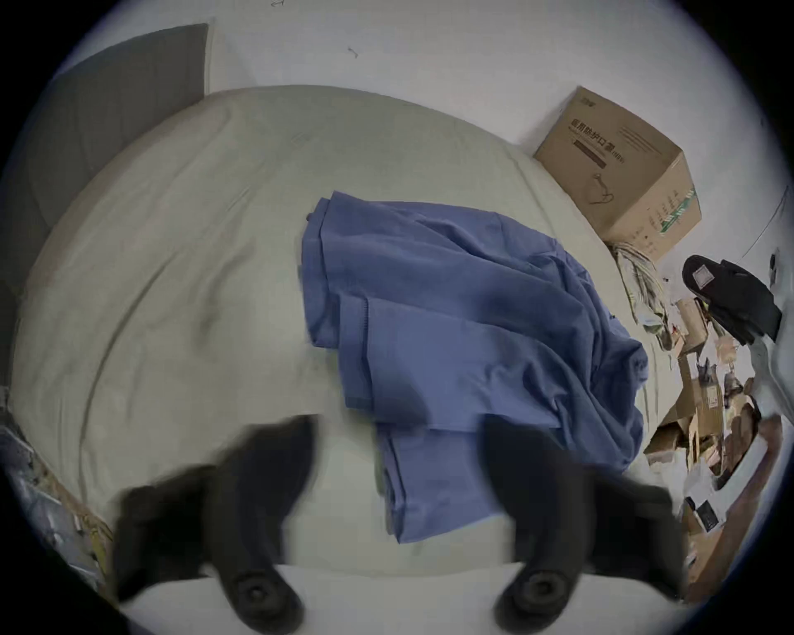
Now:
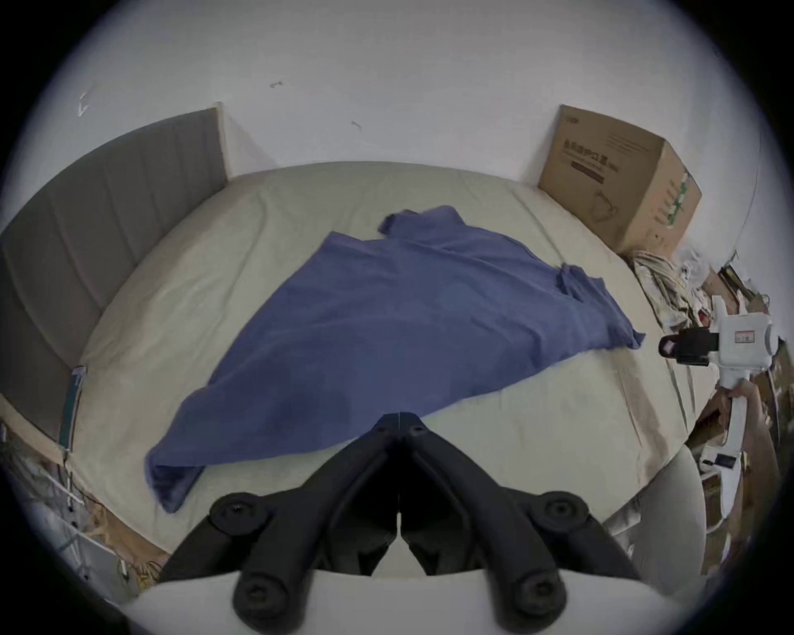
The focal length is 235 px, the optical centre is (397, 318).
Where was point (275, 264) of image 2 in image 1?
[217, 165]
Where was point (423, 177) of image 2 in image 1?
[413, 112]
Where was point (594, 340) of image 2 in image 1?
moved
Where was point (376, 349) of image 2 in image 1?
moved
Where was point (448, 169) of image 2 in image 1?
[442, 113]
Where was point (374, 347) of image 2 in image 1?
moved
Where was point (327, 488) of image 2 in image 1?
on the gripper
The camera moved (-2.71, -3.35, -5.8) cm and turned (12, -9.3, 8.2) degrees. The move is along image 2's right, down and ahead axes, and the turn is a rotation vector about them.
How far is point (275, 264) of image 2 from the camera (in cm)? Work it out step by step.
In image 1: (217, 165)
Lens distortion: too large to triangulate
Estimated depth ≈ 33.4 cm
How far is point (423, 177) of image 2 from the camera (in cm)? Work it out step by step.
In image 1: (413, 112)
Lens distortion: too large to triangulate
Estimated depth ≈ 71.3 cm
